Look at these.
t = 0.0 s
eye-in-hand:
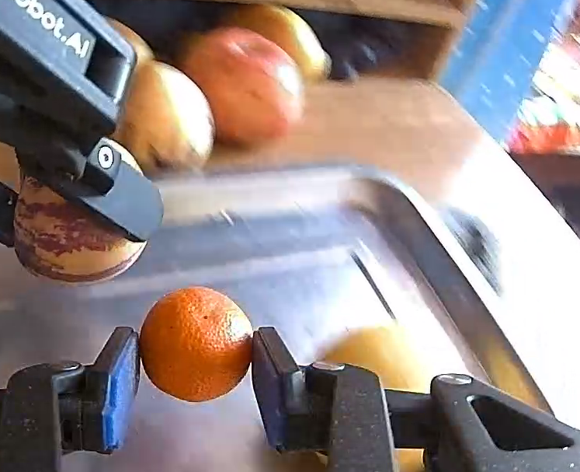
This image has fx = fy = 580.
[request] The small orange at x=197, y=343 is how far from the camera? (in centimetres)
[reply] 12.7
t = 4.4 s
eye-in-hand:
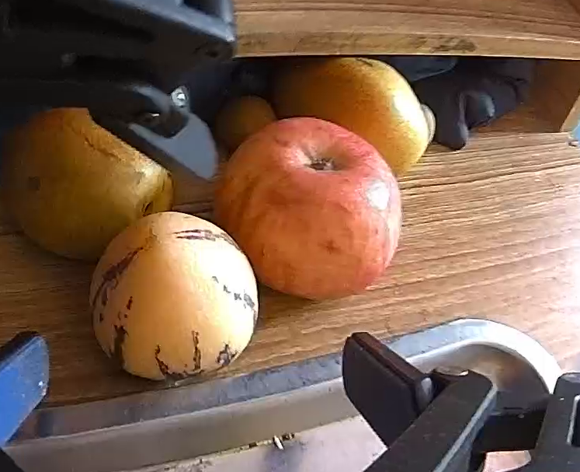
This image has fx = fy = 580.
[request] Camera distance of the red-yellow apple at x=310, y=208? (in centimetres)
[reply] 18.2
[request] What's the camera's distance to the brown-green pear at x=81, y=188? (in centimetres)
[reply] 17.4
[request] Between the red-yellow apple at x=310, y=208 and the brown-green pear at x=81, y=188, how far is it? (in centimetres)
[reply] 7.3
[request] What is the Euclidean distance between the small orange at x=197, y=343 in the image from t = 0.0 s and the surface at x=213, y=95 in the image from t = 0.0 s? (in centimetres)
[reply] 18.8
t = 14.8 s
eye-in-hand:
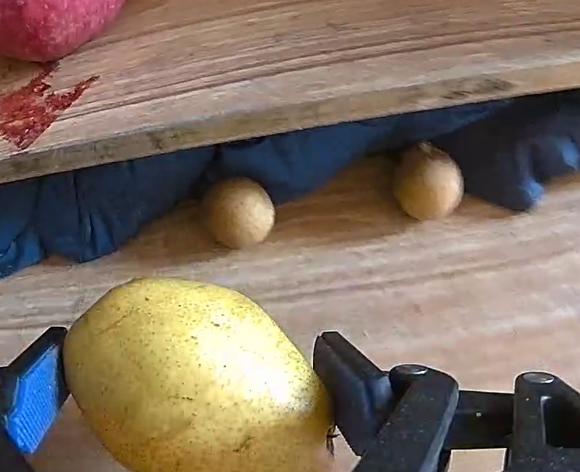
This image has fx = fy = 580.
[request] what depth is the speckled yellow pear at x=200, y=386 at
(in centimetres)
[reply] 11.2
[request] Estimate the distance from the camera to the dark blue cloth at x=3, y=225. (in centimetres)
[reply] 22.4
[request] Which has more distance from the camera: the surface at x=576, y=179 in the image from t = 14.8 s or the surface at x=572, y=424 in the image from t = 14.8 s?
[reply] surface at x=576, y=179 in the image from t = 14.8 s
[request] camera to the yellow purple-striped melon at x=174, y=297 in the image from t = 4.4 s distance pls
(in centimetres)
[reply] 15.5
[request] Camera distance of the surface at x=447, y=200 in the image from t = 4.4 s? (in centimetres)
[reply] 26.9
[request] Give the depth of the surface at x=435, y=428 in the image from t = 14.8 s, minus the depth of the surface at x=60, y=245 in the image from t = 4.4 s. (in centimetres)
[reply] -10.2
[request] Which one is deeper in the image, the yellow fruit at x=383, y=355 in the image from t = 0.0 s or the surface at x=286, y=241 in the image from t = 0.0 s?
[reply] surface at x=286, y=241 in the image from t = 0.0 s
